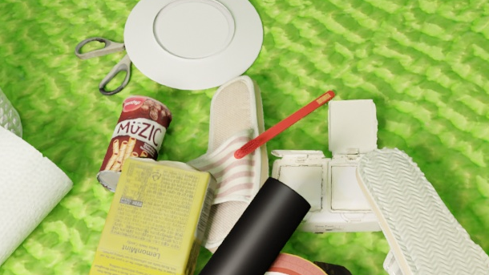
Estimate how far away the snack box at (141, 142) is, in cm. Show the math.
Endpoints: (147, 96), (113, 191)
True span ≈ 13.6 cm
Span in pixels = √((147 - 113)² + (191 - 96)²) = 101 px
Focal length ≈ 740 px
Distance from the camera = focal length × true span / span in pixels = 740 × 13.6 / 101 = 99.6 cm
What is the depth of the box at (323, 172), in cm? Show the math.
Endpoints: (333, 100), (332, 232)
True span ≈ 16.6 cm
Span in pixels = √((333 - 332)² + (232 - 100)²) = 132 px
Distance from the camera = focal length × true span / span in pixels = 740 × 16.6 / 132 = 93.1 cm
